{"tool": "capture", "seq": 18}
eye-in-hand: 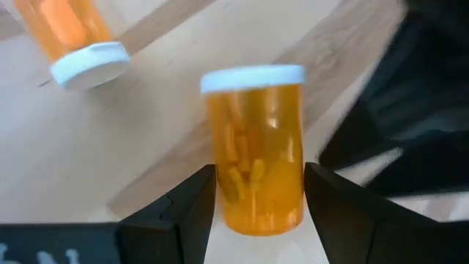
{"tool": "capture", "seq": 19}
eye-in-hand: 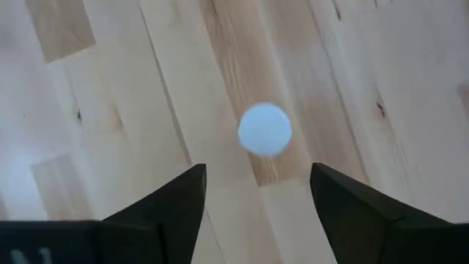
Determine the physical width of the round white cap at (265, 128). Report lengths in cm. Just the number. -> 2.6
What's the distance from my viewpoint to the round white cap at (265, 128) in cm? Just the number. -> 11.8
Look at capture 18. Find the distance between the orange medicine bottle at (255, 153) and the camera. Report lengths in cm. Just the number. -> 9.3
